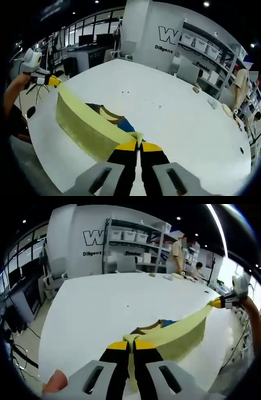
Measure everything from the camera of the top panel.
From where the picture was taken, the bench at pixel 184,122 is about 393 millimeters away.
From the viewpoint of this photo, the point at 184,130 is 359 millimeters away.
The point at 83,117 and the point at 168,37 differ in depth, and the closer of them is the point at 83,117.
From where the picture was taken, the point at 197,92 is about 684 millimeters away.
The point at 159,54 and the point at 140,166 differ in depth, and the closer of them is the point at 140,166.
